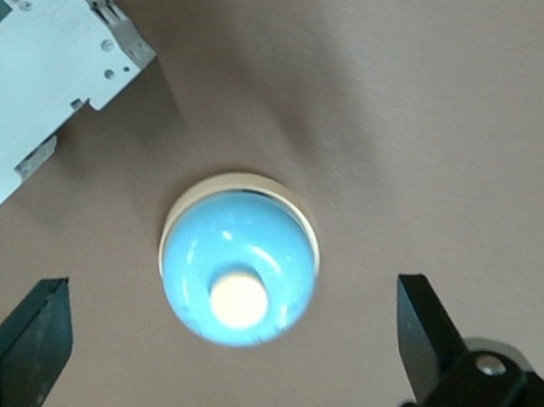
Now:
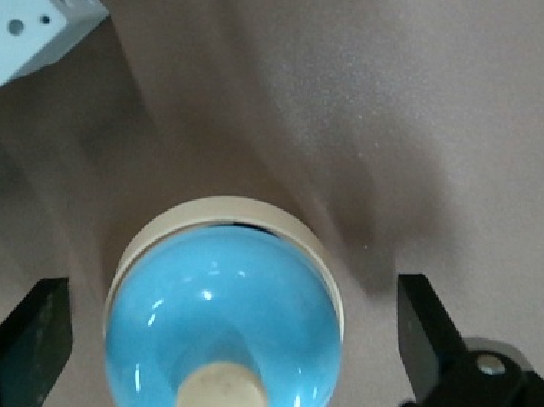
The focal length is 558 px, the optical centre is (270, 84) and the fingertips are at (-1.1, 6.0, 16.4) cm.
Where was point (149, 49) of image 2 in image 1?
[183, 75]
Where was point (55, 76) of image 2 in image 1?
[120, 96]
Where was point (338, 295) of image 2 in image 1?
[315, 238]
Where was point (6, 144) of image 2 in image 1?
[89, 140]
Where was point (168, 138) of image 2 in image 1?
[197, 133]
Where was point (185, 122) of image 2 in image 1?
[209, 123]
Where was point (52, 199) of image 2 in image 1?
[122, 176]
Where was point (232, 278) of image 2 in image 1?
[244, 226]
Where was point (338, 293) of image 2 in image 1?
[315, 236]
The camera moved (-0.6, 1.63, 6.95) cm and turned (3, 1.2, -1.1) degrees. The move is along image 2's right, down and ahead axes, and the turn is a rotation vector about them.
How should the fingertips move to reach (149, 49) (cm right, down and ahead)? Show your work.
Match in image 1: (183, 75)
Lens distortion: small
With the camera's turn undone = (183, 75) rotated by (-3, -1.2, 1.1) degrees = (171, 102)
Parallax in y = 102 − 49 = 53 px
Pixels from centre = 102 − 84 = 18 px
Depth = (focal length × move down − pixels from centre × move ahead) ÷ parallax = (558 × 1.63 − 18 × 6.95) ÷ 53 = (909.54 − 125.1) ÷ 53 = 784.44 ÷ 53 = 14.8 cm
Right of the camera = (x − centre x) × depth ÷ focal length = (149 − 270) × 14.8 ÷ 558 = -3.2 cm
Down from the camera = (y − centre y) × depth ÷ focal length = (49 − 84) × 14.8 ÷ 558 = -0.9 cm
From the fingertips = (right, down, depth) − fingertips = (-3.2, -0.9, 14.8) − (-1.1, 6.0, 16.4) = (-2.1, -6.9, -1.6) cm
Between the fingers? no
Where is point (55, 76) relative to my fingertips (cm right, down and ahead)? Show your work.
Match in image 1: (120, 96)
Lens distortion: small
With the camera's turn undone = (120, 96) rotated by (-3, -1.2, 1.1) degrees = (107, 122)
Parallax in x = 107 − 55 = 52 px
Pixels from centre = 107 − 270 = -163 px
Depth = (focal length × move right − pixels from centre × move ahead) ÷ parallax = (558 × (-0.6) − (-163) × 6.95) ÷ 52 = (-334.8 − (-1132.85)) ÷ 52 = 798.05 ÷ 52 = 15.3 cm
Right of the camera = (x − centre x) × depth ÷ focal length = (55 − 270) × 15.3 ÷ 558 = -5.9 cm
Down from the camera = (y − centre y) × depth ÷ focal length = (76 − 84) × 15.3 ÷ 558 = -0.2 cm
From the fingertips = (right, down, depth) − fingertips = (-5.9, -0.2, 15.3) − (-1.1, 6.0, 16.4) = (-4.8, -6.2, -1.1) cm
Between the fingers? no
